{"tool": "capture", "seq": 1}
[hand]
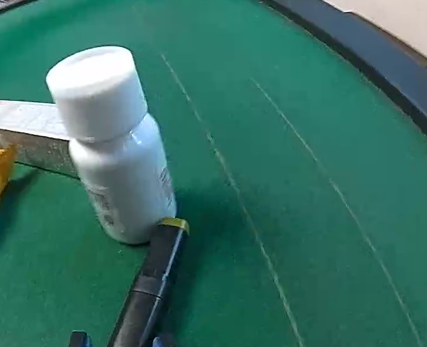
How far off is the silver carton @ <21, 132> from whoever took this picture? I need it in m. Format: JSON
{"value_m": 0.196}

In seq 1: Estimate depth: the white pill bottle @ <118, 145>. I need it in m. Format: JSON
{"value_m": 0.137}

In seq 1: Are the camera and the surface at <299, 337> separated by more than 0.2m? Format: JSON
{"value": false}

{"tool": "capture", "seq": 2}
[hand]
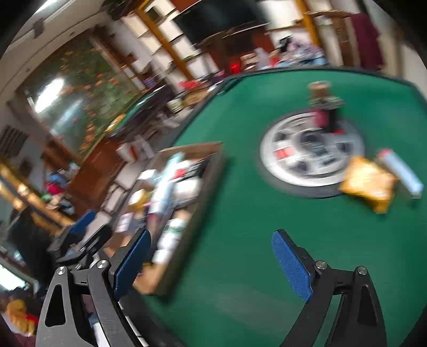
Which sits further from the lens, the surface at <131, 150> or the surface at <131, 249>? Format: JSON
{"value": "surface at <131, 150>"}

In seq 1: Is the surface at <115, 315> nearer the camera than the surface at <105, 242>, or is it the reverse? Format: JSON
{"value": "surface at <115, 315>"}

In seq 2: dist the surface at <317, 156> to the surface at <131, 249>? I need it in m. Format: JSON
{"value_m": 0.283}

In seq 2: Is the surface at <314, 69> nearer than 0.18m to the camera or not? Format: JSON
{"value": false}

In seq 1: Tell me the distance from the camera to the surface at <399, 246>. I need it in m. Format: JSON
{"value_m": 0.162}

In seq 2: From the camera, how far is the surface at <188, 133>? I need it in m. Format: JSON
{"value_m": 0.497}

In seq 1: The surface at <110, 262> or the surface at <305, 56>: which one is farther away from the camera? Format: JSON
{"value": "surface at <305, 56>"}

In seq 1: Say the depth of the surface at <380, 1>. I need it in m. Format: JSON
{"value_m": 1.034}

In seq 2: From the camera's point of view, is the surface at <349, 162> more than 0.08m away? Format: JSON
{"value": true}

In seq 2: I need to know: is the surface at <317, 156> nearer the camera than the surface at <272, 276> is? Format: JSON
{"value": false}

